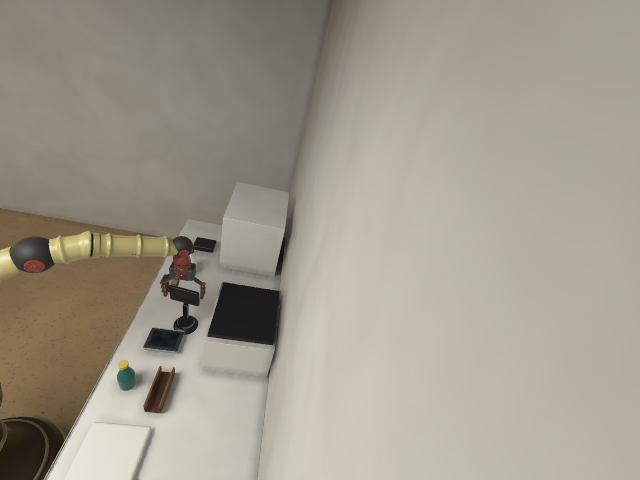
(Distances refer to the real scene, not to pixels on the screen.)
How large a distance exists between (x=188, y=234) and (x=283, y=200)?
64.3 cm

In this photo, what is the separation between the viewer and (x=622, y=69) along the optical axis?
0.126 metres

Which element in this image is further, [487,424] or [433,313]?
[433,313]

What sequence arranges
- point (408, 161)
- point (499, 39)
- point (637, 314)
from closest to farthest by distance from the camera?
point (637, 314)
point (499, 39)
point (408, 161)

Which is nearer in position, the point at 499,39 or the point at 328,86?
the point at 499,39

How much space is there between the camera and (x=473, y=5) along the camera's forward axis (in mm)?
252

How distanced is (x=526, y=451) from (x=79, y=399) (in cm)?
250.0

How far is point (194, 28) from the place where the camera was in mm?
2061

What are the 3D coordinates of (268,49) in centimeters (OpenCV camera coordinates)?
(-34.2, -126.7, 213.8)

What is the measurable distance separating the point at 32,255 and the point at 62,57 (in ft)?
6.524

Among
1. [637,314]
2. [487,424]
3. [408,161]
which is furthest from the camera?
[408,161]

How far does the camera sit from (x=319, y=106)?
4.879 ft

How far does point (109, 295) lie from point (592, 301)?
296.9 centimetres

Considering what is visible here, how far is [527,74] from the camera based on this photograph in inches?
7.02

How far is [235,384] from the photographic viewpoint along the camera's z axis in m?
1.371

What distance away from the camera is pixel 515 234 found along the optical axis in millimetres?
165

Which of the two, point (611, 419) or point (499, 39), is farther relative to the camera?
point (499, 39)

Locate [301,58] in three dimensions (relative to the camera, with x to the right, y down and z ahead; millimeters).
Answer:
(-125, -1227, 2173)

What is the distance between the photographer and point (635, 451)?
10.0 centimetres

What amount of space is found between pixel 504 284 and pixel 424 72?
9.80 inches

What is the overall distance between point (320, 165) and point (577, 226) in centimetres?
93.3

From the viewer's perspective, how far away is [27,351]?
6.727 feet

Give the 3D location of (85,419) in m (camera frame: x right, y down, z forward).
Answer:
(-0.837, 0.641, 1.148)
